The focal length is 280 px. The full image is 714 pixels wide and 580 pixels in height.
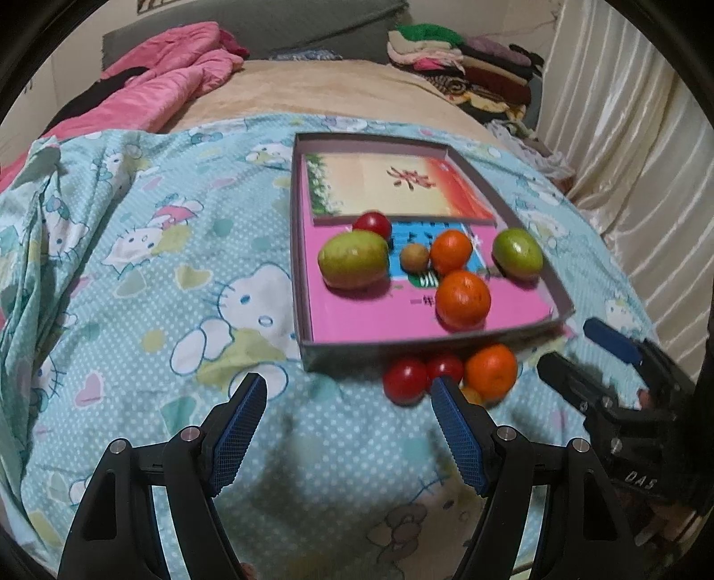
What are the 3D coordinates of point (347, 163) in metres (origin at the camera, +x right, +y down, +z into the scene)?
(-0.005, -0.167, 0.296)

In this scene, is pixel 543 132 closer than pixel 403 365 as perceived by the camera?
No

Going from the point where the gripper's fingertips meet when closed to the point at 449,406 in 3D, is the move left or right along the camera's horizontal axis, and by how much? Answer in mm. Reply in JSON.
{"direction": "right", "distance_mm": 37}

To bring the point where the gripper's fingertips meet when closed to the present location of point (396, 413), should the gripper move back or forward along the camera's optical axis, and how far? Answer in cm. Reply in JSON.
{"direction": "forward", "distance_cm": 3.0}

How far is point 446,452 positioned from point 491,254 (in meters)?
0.191

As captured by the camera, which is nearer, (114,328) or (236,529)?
(236,529)

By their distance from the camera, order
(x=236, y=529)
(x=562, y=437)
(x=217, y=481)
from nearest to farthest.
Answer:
(x=217, y=481), (x=236, y=529), (x=562, y=437)

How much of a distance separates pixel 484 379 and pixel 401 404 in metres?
0.057

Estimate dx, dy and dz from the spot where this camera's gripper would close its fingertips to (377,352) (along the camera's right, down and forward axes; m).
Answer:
(0.015, -0.008, 0.025)

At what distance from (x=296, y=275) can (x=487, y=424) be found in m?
0.142

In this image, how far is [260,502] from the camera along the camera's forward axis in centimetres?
11.2

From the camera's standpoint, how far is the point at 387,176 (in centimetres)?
28.8

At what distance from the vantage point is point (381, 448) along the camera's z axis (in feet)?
0.473

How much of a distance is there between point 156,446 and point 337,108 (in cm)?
61.5

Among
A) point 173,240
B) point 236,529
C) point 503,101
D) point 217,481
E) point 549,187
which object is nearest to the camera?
point 217,481

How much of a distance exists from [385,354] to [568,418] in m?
0.167

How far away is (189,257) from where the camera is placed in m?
0.194

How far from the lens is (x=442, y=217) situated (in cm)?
25.7

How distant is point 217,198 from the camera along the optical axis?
0.794ft

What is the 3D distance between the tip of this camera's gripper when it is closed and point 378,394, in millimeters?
45

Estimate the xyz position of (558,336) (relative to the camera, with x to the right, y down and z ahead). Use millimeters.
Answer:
(185, 28, 195)

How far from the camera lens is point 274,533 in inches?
4.07

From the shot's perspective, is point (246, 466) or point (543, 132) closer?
point (246, 466)

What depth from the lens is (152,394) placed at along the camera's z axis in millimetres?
137

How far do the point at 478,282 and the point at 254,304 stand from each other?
15.4 cm

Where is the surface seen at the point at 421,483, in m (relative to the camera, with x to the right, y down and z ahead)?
(0.041, 0.103, 0.131)

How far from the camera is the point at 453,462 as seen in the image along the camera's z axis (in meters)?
0.142
